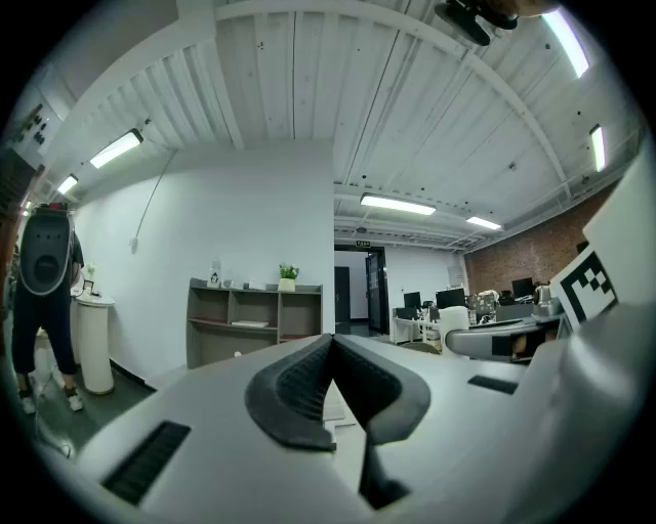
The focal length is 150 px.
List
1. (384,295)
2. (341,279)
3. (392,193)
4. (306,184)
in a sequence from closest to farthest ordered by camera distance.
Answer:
(306,184) → (392,193) → (384,295) → (341,279)

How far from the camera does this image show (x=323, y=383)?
9.2 cm

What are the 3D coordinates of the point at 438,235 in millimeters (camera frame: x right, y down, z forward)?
(3073, -694, 3768)

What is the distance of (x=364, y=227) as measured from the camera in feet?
9.264

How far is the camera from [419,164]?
1.722 m

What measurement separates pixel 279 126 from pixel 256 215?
42.37 inches

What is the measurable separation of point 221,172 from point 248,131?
585mm

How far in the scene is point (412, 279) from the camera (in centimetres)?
392.2

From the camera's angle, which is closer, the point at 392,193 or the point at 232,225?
the point at 232,225

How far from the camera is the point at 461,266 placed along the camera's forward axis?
4.240 m

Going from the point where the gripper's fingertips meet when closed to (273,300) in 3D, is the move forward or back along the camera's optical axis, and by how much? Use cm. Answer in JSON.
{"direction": "forward", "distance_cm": 85.5}

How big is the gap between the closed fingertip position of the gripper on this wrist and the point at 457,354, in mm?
147

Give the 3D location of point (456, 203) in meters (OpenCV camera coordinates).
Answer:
(2.549, -1.146, 2.448)

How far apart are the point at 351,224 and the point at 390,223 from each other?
32.36 inches

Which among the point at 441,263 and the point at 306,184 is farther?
the point at 441,263

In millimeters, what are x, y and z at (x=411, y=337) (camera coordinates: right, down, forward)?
(2076, 1915, 3354)

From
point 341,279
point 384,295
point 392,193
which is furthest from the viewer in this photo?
point 341,279

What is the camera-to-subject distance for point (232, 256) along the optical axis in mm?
1000

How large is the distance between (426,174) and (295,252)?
2227 mm

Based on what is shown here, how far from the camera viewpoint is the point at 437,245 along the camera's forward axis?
12.974 feet

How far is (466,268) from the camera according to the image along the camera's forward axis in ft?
13.522

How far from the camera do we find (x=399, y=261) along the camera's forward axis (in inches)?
157.85

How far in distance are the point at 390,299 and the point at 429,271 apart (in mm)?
1615

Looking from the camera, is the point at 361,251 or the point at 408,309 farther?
the point at 361,251

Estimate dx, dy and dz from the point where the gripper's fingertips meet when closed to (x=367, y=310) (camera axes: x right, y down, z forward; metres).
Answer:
(1.083, 1.338, 3.998)

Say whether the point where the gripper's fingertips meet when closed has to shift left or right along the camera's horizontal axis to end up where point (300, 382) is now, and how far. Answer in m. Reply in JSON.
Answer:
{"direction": "left", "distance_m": 0.022}

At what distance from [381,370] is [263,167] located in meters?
1.625
